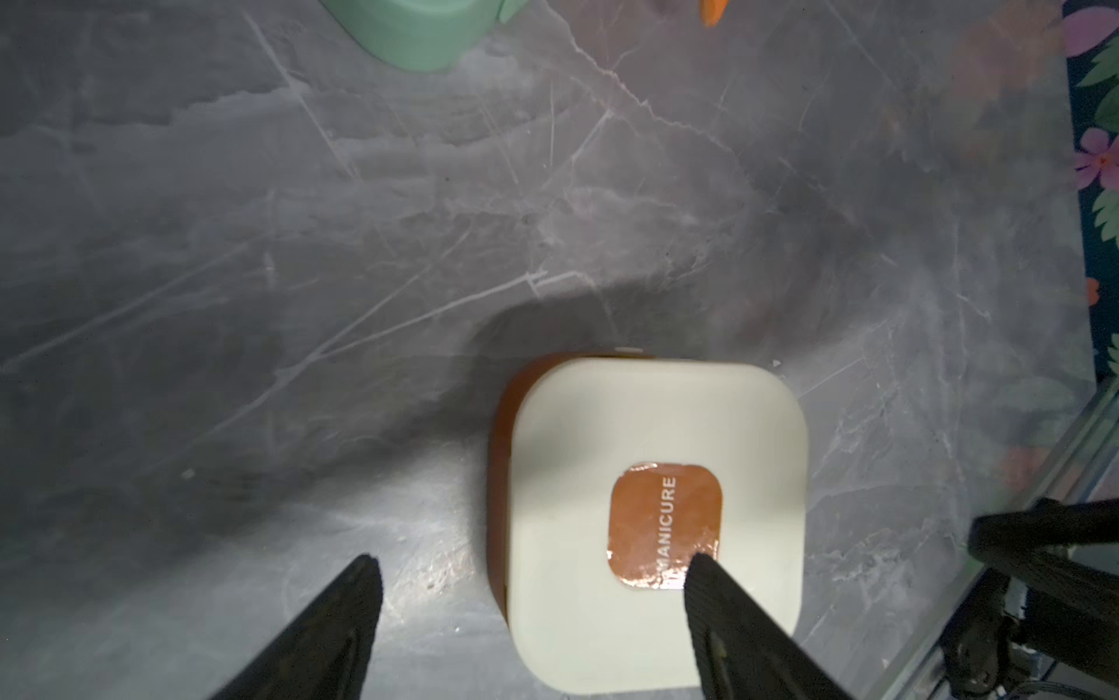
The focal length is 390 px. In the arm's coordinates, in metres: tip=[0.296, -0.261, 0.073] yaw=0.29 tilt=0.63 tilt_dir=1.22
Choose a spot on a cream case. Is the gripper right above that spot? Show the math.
Cream case: at (654, 454)
Spot straight below the gripper: (510, 533)
Gap right in the image ~ 0.043 m
Gap up in the image ~ 0.021 m
Image right, in the arm's axes = (cos(yaw), sin(yaw)) = (cos(0.29), sin(0.29)) = (0.958, 0.286)
Image up, in the arm's axes = (-sin(yaw), cos(yaw)) = (-0.286, 0.958)
Move = gap right * image right + gap up * image up = 0.043 * (0.958, 0.286) + 0.021 * (-0.286, 0.958) = (0.035, 0.032) m
Target = tip + move = (0.296, -0.261) + (0.035, 0.032) = (0.331, -0.229) m
Length of the move = sqrt(0.035**2 + 0.032**2) = 0.047 m
Lined up (within 0.02 m)? 0.047 >= 0.02, so no
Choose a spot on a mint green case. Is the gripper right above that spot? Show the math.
Mint green case: at (417, 30)
Spot straight below the gripper: (510, 533)
Gap right in the image ~ -0.026 m
Gap up in the image ~ 0.139 m
Image right, in the arm's axes = (cos(yaw), sin(yaw)) = (cos(0.29), sin(0.29)) = (0.958, 0.286)
Image up, in the arm's axes = (-sin(yaw), cos(yaw)) = (-0.286, 0.958)
Move = gap right * image right + gap up * image up = -0.026 * (0.958, 0.286) + 0.139 * (-0.286, 0.958) = (-0.065, 0.126) m
Target = tip + move = (0.296, -0.261) + (-0.065, 0.126) = (0.231, -0.135) m
Length of the move = sqrt((-0.065)**2 + 0.126**2) = 0.142 m
Lined up (within 0.02 m)? 0.142 >= 0.02, so no
